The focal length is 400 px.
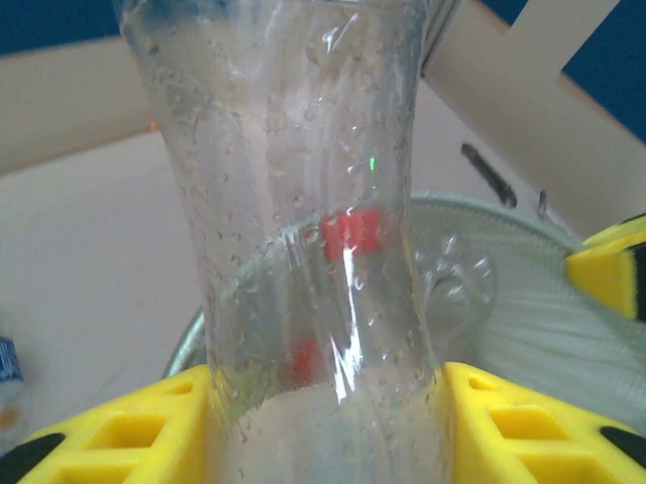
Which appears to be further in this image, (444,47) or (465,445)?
(444,47)

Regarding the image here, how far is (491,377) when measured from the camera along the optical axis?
82 millimetres

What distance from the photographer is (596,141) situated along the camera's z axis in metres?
0.612

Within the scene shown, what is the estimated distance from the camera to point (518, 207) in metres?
0.625

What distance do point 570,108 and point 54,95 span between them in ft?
2.368

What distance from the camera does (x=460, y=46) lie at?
2.387 ft

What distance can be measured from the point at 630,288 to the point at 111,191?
51.1 cm

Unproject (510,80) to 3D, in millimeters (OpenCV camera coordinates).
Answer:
(323, -279, 681)

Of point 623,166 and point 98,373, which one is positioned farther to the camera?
point 623,166

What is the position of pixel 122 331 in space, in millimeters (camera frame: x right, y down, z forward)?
(-208, 93, 408)

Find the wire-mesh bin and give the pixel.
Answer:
[526,313]

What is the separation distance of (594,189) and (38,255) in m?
0.788

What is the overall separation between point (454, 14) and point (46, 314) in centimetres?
77.6

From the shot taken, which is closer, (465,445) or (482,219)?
(465,445)

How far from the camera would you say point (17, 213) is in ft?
1.461

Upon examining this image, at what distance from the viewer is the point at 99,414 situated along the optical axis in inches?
2.74

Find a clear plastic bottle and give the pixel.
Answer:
[293, 202]

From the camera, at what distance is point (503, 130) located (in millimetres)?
729

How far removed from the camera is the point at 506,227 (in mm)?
224
